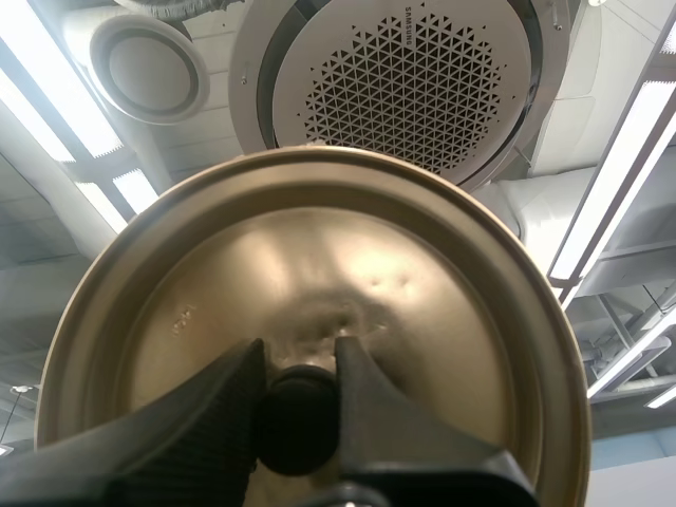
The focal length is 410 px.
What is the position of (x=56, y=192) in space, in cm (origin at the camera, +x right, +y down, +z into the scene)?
(-125.3, -25.9, 176.3)

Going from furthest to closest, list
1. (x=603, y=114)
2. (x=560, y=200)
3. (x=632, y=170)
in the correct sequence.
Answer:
(x=560, y=200) > (x=603, y=114) > (x=632, y=170)

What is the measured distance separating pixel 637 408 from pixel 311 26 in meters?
5.200

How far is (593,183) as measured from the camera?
5.138ft

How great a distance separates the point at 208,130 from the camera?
2.216m

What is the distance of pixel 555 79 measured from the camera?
3.956 ft

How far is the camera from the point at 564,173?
2.105 m

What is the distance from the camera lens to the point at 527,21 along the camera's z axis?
1053mm

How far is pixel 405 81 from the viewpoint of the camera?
111.0 centimetres

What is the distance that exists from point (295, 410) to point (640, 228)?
2166mm

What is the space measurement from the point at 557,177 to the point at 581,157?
6.09 inches

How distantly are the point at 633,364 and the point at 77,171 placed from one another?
423.4cm

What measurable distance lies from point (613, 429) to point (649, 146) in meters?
4.134

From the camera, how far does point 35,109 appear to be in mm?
1074

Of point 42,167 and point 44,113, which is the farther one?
point 42,167

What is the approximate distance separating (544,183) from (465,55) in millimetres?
1235

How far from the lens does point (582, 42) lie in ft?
4.491

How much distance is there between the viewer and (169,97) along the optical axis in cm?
118.0

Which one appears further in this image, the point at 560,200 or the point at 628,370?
the point at 628,370

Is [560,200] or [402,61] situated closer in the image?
[402,61]

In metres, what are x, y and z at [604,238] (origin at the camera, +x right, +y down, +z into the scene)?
(1.114, -0.061, 1.751)

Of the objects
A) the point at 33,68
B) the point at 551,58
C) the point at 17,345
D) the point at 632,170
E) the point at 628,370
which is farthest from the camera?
the point at 628,370

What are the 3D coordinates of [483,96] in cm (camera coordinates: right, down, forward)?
(39.9, -45.2, 118.4)
